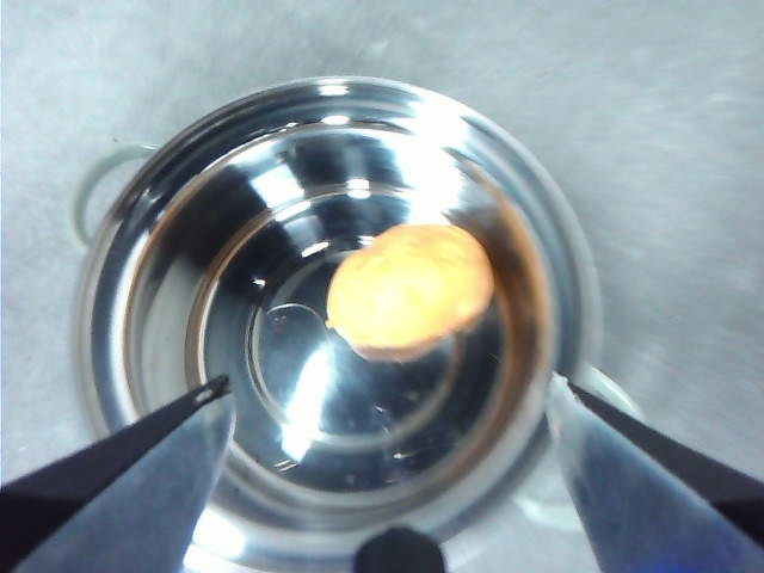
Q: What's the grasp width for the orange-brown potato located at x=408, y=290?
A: 8.9 centimetres
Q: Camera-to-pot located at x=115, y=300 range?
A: 25.6 centimetres
